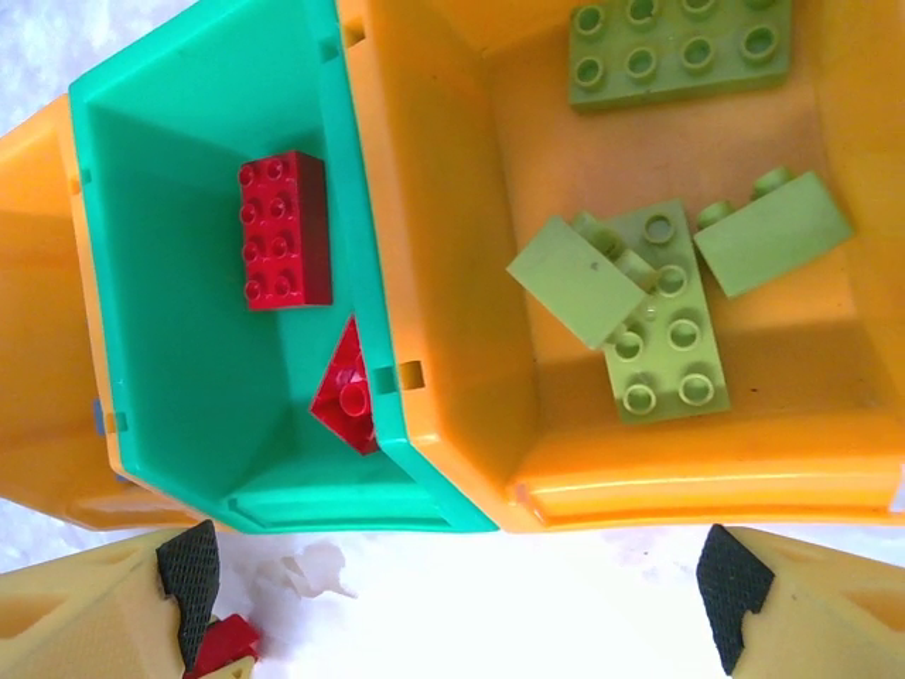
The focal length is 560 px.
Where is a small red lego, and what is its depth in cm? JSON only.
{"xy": [284, 187], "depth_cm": 23.0}
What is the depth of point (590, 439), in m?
0.181
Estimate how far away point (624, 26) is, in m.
0.173
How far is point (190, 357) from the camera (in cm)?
21.5
